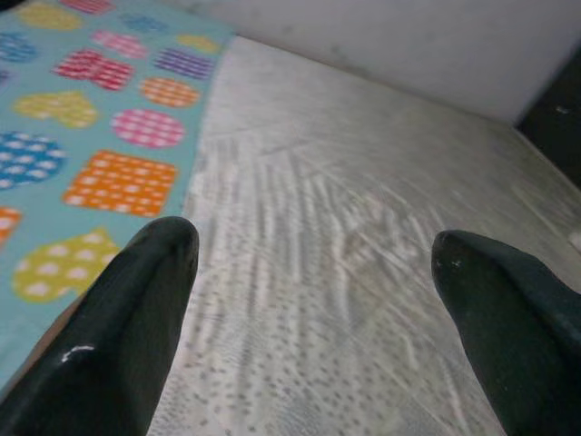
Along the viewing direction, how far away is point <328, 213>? Estimated at 67.8 cm.
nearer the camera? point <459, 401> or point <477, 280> Point <477, 280> is closest.
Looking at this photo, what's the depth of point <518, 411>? Depth: 6.9 cm.
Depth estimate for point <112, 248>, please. The depth is 47.5 cm.
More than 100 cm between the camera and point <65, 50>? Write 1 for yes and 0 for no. 0
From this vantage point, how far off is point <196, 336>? Around 42.6 cm.
